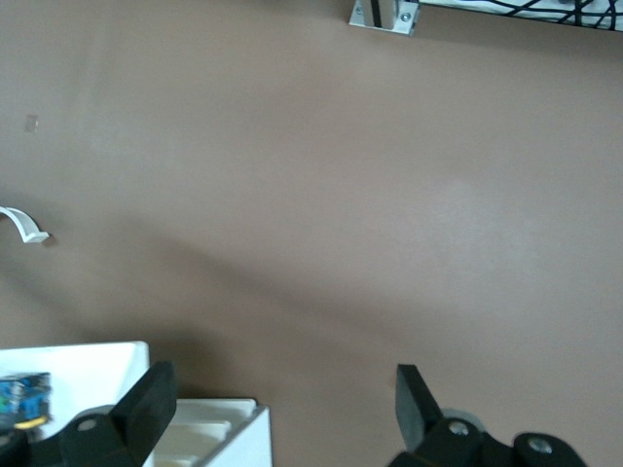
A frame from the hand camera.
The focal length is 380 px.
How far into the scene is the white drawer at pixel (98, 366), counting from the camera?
Maybe 12.0 inches.
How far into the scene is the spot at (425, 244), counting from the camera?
Maybe 17.8 inches.
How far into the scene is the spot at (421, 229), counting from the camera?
Maybe 17.9 inches.
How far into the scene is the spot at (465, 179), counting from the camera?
Maybe 17.6 inches.
